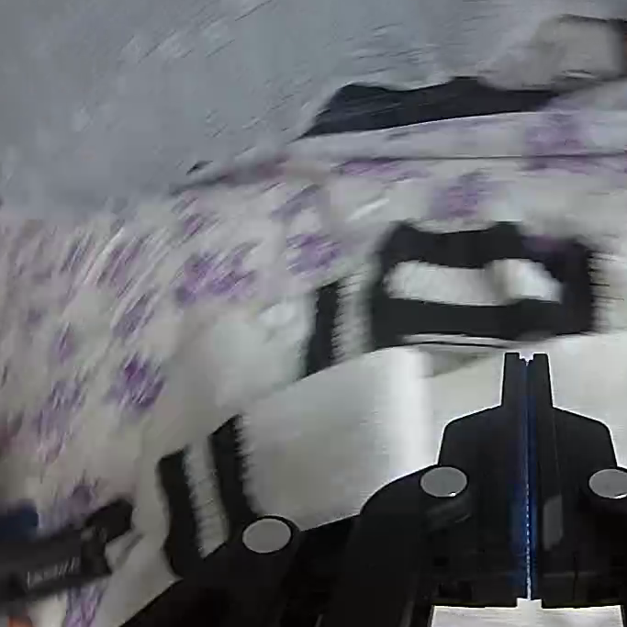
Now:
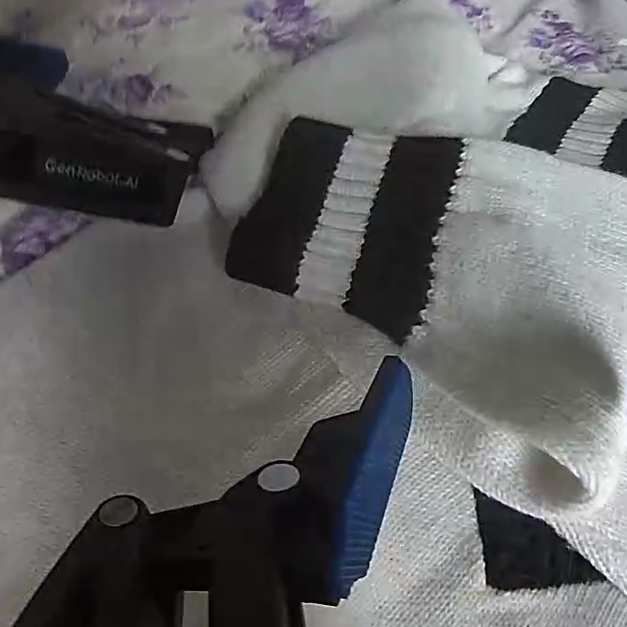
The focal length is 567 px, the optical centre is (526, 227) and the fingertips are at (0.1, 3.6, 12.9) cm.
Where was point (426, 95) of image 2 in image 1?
[222, 387]
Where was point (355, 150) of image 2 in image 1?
[195, 460]
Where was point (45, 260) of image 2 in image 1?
out of view
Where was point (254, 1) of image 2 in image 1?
[111, 385]
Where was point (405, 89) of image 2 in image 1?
[210, 391]
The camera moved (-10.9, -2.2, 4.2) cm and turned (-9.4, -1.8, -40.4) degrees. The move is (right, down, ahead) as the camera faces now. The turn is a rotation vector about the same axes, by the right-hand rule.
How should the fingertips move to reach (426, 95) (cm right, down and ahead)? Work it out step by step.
In image 1: (222, 387)
Lens distortion: too large to triangulate
Depth by eye ~ 22.2 cm
Right of the camera ~ -4.0 cm
Down from the camera ~ -5.4 cm
From the fingertips = (right, down, depth) - fingertips = (-4.0, -5.4, 22.2) - (0.1, 3.6, 12.9) = (-4.1, -9.0, 9.3) cm
Between the fingers? no
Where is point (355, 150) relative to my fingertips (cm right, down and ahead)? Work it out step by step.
In image 1: (195, 460)
Lens distortion: too large to triangulate
Depth by eye ~ 17.6 cm
Right of the camera ~ -5.5 cm
Down from the camera ~ -2.5 cm
From the fingertips = (right, down, depth) - fingertips = (-5.5, -2.5, 17.6) - (0.1, 3.6, 12.9) = (-5.6, -6.1, 4.7) cm
Between the fingers? no
